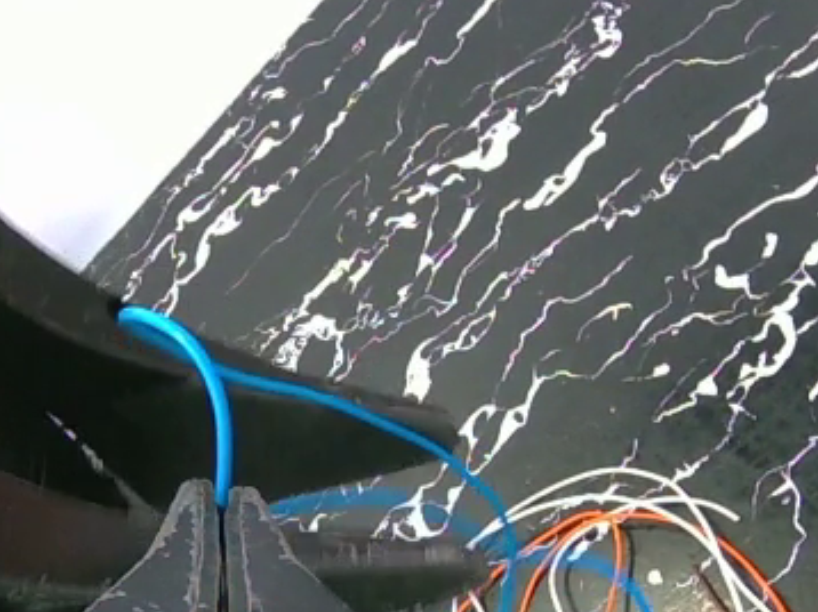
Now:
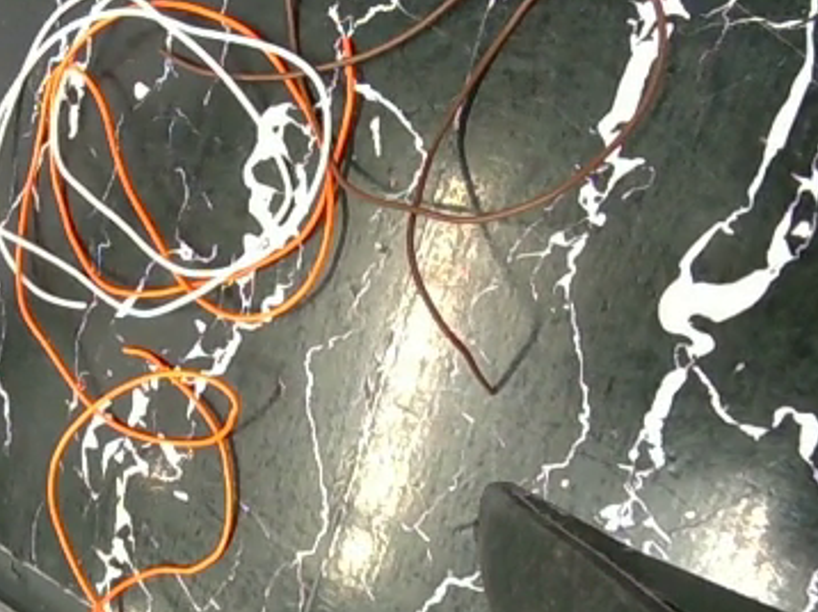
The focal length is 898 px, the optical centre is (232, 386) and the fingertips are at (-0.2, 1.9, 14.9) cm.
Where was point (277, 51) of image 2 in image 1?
out of view
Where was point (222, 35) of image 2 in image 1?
[756, 600]
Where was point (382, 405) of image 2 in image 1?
out of view
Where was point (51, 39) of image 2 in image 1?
[599, 482]
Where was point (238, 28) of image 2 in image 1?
[776, 604]
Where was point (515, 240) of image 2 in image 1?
out of view
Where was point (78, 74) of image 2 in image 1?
[608, 524]
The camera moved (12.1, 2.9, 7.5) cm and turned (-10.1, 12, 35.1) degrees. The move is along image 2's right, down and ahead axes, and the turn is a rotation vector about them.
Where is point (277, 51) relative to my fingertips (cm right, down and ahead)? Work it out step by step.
Match in image 1: out of view, so can't triangulate
Depth by eye ≈ 26.7 cm
Right of the camera = (x - centre x) · depth / focal length = (277 - 232) · 26.7 / 898 = 1.3 cm
Down from the camera = (y - centre y) · depth / focal length = (51 - 386) · 26.7 / 898 = -10.0 cm
Offset = (right, down, depth) - fingertips = (1.3, -10.0, 26.7) - (-0.2, 1.9, 14.9) = (1.5, -11.9, 11.8) cm
If I closed now, would that point be between the fingertips? no
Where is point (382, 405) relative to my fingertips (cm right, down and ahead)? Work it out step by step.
Match in image 1: out of view, so can't triangulate
Depth by eye ≈ 27.2 cm
Right of the camera = (x - centre x) · depth / focal length = (382 - 232) · 27.2 / 898 = 4.5 cm
Down from the camera = (y - centre y) · depth / focal length = (405 - 386) · 27.2 / 898 = 0.6 cm
Offset = (right, down, depth) - fingertips = (4.5, 0.6, 27.2) - (-0.2, 1.9, 14.9) = (4.7, -1.3, 12.3) cm
If I closed now, would that point be between the fingertips? no
